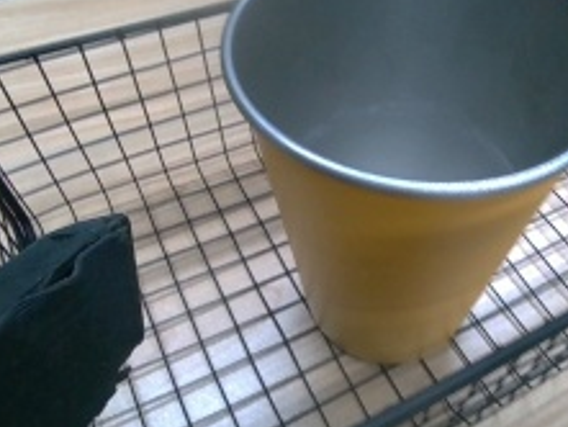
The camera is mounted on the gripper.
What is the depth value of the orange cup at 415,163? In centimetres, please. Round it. Approx. 19 cm
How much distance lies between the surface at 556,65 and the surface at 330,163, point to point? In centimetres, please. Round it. Approx. 7 cm
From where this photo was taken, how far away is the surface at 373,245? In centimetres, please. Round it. Approx. 11 cm
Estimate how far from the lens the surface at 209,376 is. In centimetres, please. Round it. Approx. 19 cm
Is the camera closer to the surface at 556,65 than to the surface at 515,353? Nope
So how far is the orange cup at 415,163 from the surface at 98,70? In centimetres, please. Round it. Approx. 18 cm
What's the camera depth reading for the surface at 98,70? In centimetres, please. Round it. Approx. 29 cm
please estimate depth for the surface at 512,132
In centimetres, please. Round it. Approx. 15 cm
